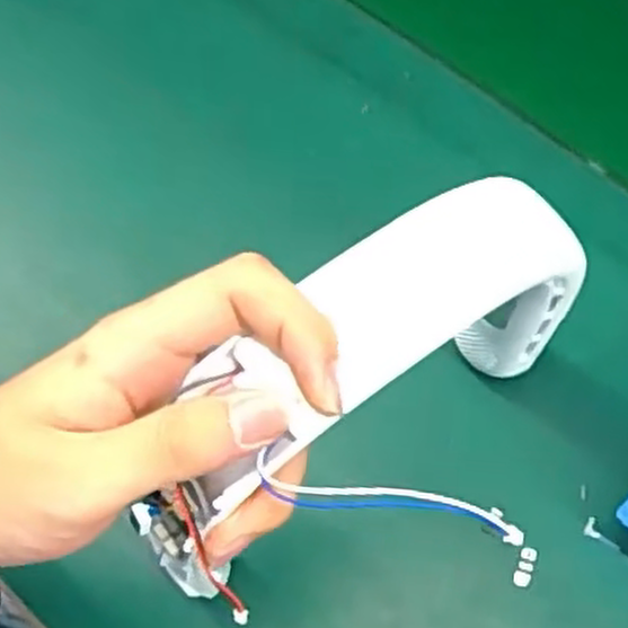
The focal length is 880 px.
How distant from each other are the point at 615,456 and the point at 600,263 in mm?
110

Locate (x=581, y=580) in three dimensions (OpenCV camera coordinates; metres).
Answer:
(0.131, 0.131, 0.423)

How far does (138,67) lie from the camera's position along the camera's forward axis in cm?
60.1

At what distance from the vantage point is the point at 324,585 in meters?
0.431

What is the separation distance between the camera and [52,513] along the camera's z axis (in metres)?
0.257

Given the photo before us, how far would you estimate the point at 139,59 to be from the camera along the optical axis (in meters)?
0.602

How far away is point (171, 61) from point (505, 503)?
0.360 m

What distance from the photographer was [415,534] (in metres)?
0.439

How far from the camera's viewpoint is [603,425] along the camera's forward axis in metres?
0.456

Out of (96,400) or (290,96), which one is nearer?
(96,400)

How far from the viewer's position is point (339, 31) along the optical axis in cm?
57.6

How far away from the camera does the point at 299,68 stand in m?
0.579

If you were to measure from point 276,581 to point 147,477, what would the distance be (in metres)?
0.200

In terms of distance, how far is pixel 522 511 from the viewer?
17.29 inches

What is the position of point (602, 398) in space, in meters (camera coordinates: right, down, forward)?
(0.154, 0.046, 0.462)

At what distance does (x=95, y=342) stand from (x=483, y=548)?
247 millimetres

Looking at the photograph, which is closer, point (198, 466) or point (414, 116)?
point (198, 466)

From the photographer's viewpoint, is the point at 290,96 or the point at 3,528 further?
the point at 290,96

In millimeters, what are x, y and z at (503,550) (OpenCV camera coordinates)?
(95, 118, 430)

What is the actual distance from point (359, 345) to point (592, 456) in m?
0.233

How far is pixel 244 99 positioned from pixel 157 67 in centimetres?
6.4
